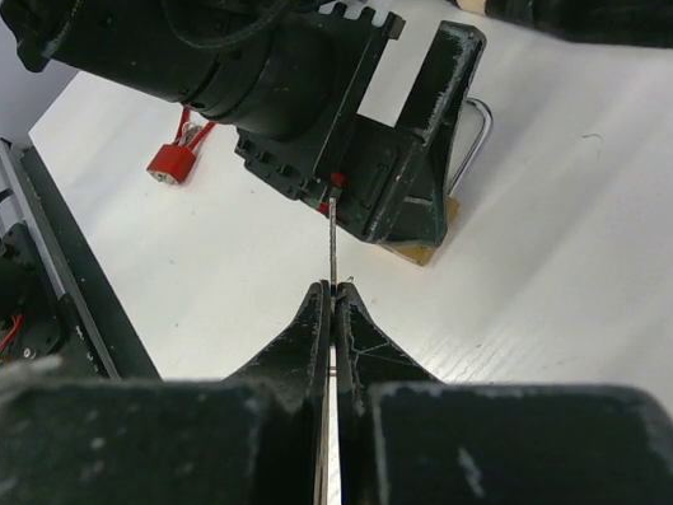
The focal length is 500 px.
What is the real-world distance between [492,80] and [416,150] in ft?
0.52

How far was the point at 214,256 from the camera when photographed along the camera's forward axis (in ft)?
1.29

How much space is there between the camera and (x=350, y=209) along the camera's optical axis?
0.23 m

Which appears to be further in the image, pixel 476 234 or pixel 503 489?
pixel 476 234

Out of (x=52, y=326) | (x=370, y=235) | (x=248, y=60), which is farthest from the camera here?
(x=52, y=326)

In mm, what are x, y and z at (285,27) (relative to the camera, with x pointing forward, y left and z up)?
(192, 20, 89)

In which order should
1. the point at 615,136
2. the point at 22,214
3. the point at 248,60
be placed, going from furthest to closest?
1. the point at 22,214
2. the point at 615,136
3. the point at 248,60

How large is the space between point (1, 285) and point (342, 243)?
33.8 centimetres

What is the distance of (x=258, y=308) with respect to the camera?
35.2cm

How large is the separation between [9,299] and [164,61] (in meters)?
0.40

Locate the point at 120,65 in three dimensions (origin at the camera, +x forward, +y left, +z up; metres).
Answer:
(0.163, 0.072, 0.062)

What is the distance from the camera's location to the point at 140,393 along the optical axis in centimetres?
3.5

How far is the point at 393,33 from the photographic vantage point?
20.9 centimetres

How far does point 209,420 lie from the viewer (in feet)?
0.11

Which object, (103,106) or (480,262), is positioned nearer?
(480,262)

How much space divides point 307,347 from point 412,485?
6.4 centimetres

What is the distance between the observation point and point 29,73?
2.160 feet

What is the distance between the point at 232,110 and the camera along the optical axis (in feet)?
0.65

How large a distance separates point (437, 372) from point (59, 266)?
1.314 ft

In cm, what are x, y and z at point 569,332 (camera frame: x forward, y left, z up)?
(25.0, -11.7, -4.0)

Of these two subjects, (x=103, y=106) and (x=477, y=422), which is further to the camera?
(x=103, y=106)

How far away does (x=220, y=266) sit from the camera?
0.39 metres

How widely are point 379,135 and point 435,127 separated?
0.082ft
